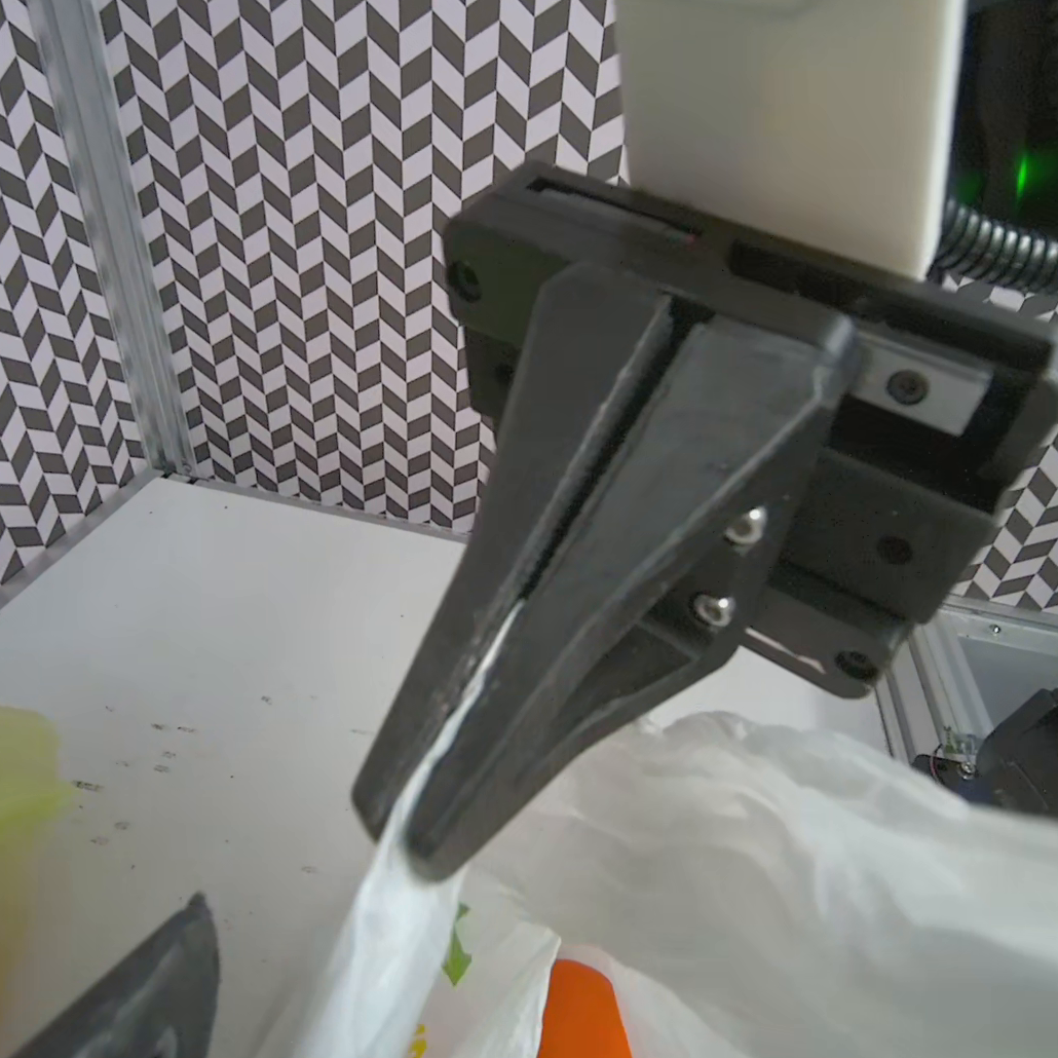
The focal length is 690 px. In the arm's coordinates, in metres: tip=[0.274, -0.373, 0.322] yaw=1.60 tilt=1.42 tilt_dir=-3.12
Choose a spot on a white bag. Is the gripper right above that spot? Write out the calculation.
White bag: pixel (989, 1006)
Going straight down, the gripper lands: below the picture
Error right in the picture ≈ 0.050 m
Error up in the picture ≈ -0.015 m, after correcting for the viewing angle (in raw pixels, the point is above the landing spot)
Picture right, in the arm's axes = (cos(yaw), sin(yaw)) = (cos(1.60), sin(1.60)) = (-0.029, 1.000)
Picture up, in the arm's axes = (-sin(yaw), cos(yaw)) = (-1.000, -0.029)
Move = error right × picture right + error up × picture up = 0.050 × (-0.029, 1.000) + (-0.015) × (-1.000, -0.029) = (0.014, 0.050) m
Target = tip + move = (0.274, -0.373) + (0.014, 0.050) = (0.288, -0.323) m
Length of the move = √(0.014² + 0.050²) = 0.052 m
Lined up (within 0.02 m)? 0.052 ≥ 0.02, so no
